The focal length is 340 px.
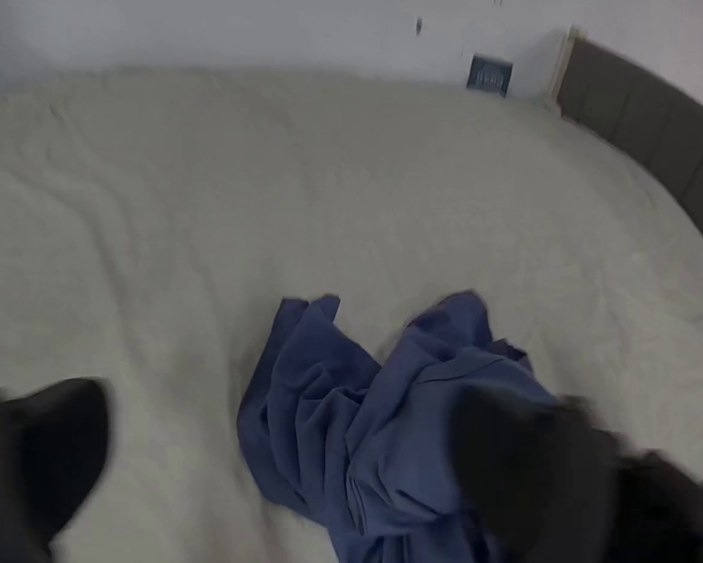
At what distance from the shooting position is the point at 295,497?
8.42 inches

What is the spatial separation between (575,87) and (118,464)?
144.4 centimetres

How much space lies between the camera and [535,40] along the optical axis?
0.919 m

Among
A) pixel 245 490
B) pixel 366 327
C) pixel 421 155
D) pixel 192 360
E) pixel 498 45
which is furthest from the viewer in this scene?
pixel 498 45

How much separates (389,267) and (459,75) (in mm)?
964

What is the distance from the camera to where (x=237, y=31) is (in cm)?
76.9

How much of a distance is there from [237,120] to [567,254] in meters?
0.600

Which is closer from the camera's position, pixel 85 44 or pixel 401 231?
pixel 401 231

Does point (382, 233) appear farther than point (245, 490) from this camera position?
Yes

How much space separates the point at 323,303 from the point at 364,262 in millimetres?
79

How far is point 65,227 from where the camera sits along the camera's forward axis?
0.306m

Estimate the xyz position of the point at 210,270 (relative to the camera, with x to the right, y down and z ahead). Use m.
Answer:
(-0.141, -0.008, 0.326)

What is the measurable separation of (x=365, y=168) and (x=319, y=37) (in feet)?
2.097

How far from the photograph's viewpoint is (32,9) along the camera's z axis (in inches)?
19.37

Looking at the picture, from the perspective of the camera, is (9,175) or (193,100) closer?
(9,175)

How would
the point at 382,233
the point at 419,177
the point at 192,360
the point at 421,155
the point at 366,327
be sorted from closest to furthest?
1. the point at 192,360
2. the point at 366,327
3. the point at 382,233
4. the point at 419,177
5. the point at 421,155

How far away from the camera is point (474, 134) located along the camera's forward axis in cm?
69.4

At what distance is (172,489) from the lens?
0.199m

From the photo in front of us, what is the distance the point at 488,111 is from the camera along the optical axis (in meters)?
0.842

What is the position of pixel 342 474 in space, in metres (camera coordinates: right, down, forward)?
(-0.001, 0.127, 0.207)

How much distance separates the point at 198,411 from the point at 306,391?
8.6 cm

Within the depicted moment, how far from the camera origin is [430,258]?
15.97 inches

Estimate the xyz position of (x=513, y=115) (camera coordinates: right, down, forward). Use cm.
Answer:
(49.9, -45.5, 87.0)
